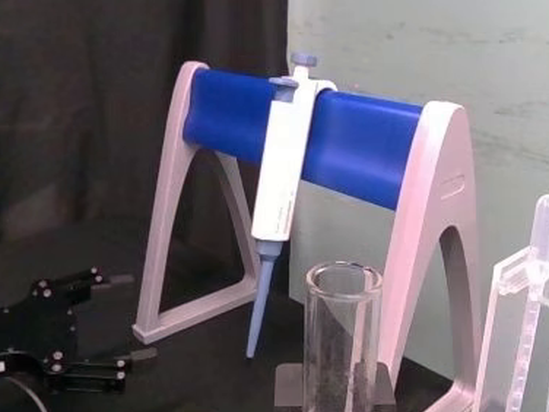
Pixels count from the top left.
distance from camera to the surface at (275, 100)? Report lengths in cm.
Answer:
40.9 centimeters, roughly.
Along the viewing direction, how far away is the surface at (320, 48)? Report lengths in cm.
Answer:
The depth is 92.3 centimeters.
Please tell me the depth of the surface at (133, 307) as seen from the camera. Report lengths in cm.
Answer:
Roughly 65.4 centimeters from the viewpoint.
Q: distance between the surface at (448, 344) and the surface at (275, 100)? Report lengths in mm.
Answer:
661 millimeters or so.
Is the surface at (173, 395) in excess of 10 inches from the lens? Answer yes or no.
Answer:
Yes
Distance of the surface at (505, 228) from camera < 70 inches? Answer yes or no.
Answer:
Yes
